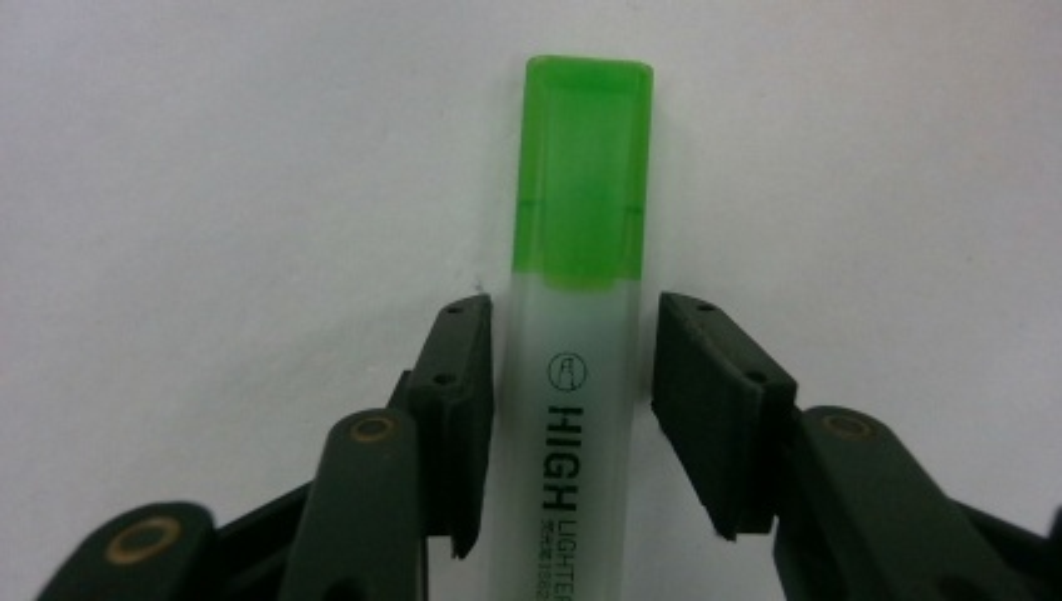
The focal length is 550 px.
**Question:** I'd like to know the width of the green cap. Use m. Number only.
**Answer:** 0.023

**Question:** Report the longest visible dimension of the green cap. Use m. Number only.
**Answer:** 0.042

